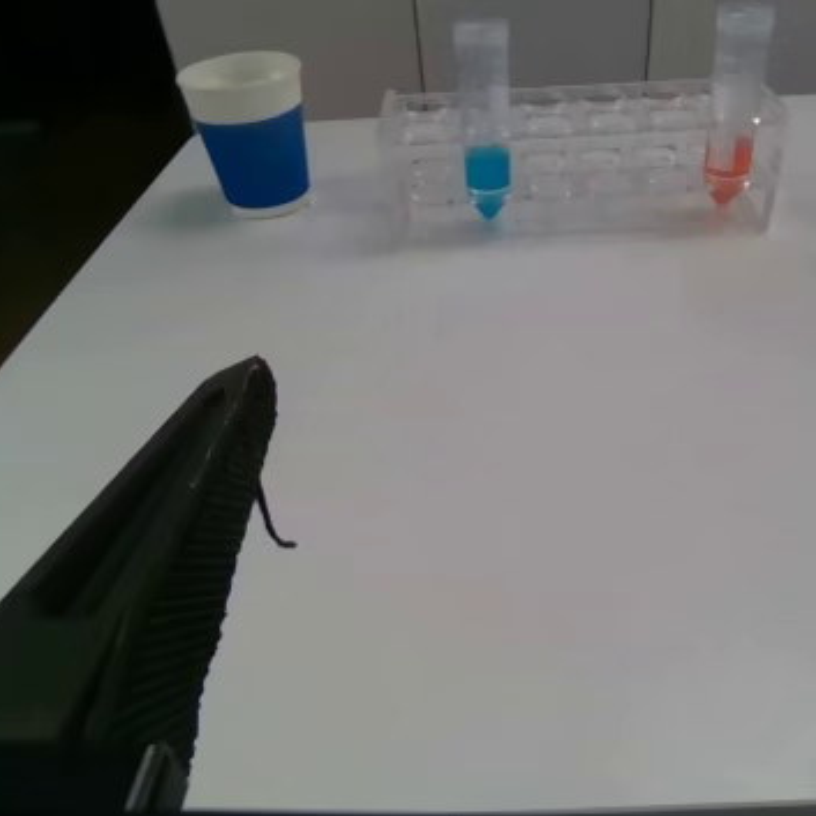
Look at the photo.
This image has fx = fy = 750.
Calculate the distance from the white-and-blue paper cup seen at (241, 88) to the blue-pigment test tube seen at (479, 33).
15.1 cm.
